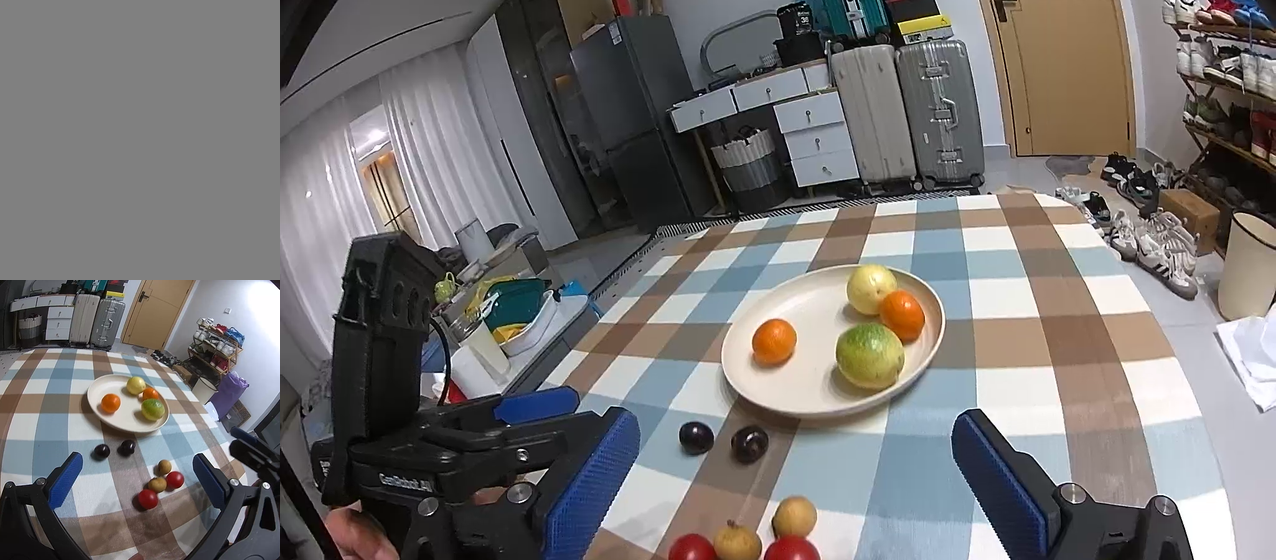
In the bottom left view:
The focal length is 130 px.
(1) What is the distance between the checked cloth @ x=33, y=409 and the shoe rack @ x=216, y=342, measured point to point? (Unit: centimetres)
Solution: 174.0 cm
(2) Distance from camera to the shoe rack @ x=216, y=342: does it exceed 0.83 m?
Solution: yes
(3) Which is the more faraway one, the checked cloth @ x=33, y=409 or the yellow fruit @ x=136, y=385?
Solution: the yellow fruit
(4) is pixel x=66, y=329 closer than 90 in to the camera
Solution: yes
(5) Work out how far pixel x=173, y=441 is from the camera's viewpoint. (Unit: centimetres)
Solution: 29.2 cm
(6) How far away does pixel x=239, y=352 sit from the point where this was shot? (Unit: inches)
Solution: 42.9 in
